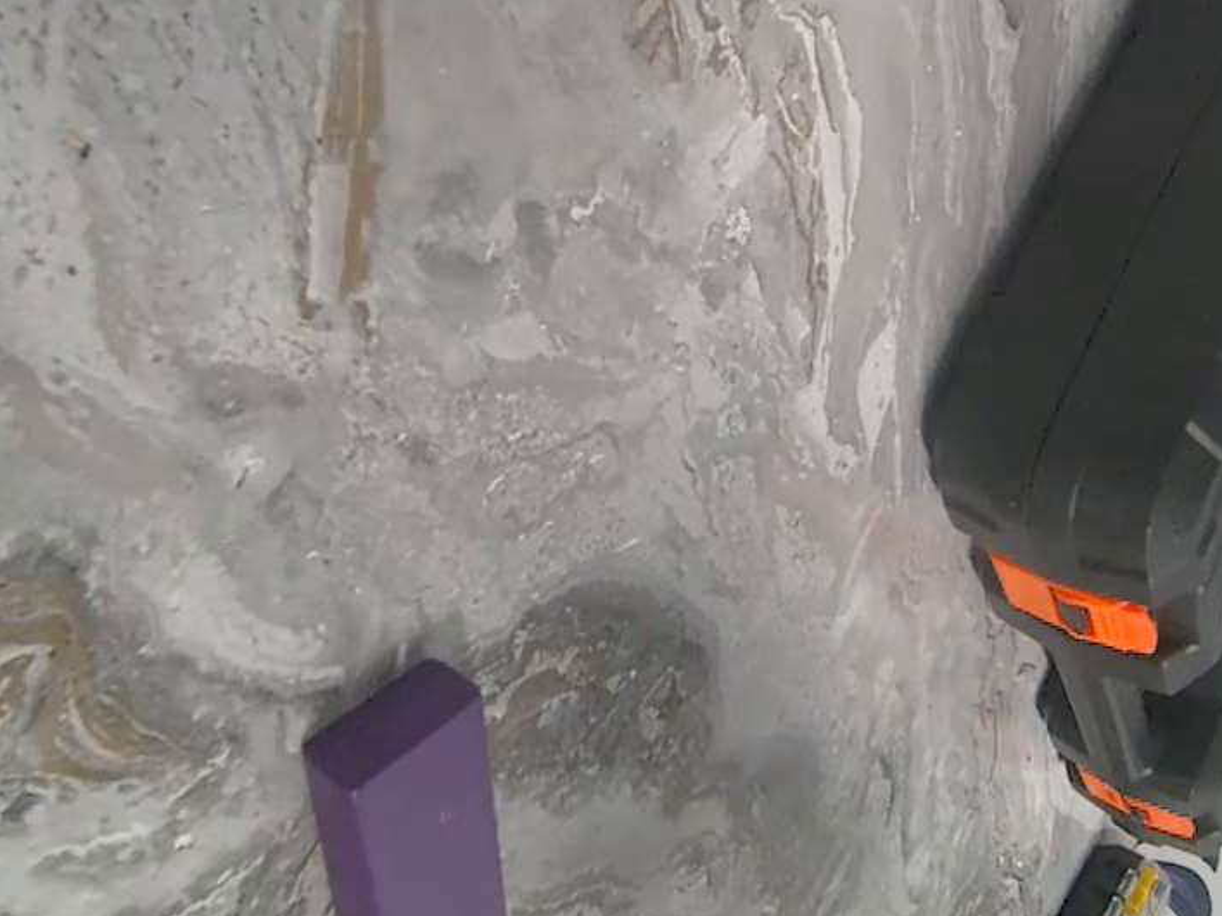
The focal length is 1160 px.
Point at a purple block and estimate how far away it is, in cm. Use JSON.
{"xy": [396, 757], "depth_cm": 19.0}
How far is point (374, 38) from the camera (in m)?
0.166
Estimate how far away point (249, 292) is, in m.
0.162
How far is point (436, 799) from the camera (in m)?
0.200
